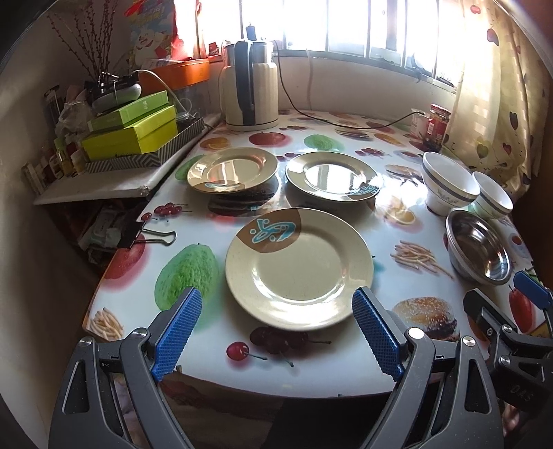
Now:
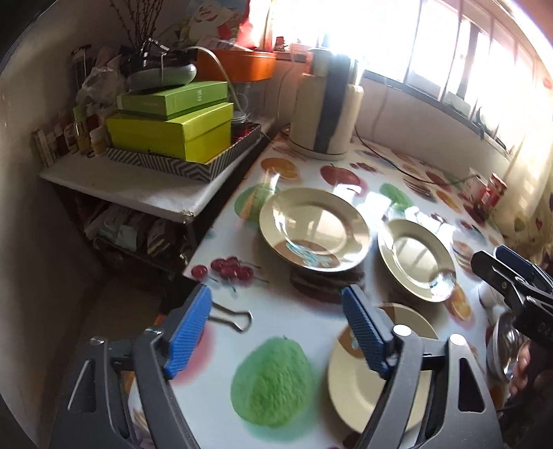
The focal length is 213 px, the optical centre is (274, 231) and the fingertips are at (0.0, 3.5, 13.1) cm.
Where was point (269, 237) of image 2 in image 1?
[192, 182]
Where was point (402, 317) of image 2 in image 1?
[308, 217]
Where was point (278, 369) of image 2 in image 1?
[191, 266]
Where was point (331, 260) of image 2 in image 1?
[238, 186]
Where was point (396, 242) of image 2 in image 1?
[311, 168]
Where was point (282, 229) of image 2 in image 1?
[204, 176]
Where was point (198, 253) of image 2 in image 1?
[147, 206]
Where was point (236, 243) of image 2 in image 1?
[173, 194]
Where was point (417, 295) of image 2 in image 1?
[328, 200]
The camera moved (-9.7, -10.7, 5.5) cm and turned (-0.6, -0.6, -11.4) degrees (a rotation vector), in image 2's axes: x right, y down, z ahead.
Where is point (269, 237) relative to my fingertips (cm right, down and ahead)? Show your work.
Same point in image 1: (192, 182)
Lens distortion: too large to triangulate
Depth ≈ 24.3 cm
Right of the camera = (x − centre x) × depth ÷ focal length = (269 − 274) × 24.3 ÷ 213 = -0.6 cm
Down from the camera = (y − centre y) × depth ÷ focal length = (237 − 231) × 24.3 ÷ 213 = 0.7 cm
Offset = (right, down, depth) − fingertips = (-0.6, 0.7, 24.3) − (0.0, 3.5, 13.1) = (-0.6, -2.8, 11.2) cm
Between the fingers? no
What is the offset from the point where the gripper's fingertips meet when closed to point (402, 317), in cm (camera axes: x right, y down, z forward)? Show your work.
Same point in image 1: (308, 217)
Lens distortion: too large to triangulate
Depth ≈ 19.2 cm
Right of the camera ≈ 14.3 cm
Down from the camera ≈ 9.6 cm
Offset = (right, down, depth) − fingertips = (14.3, 9.6, 19.2) − (0.0, 3.5, 13.1) = (14.3, 6.1, 6.1) cm
Between the fingers? no
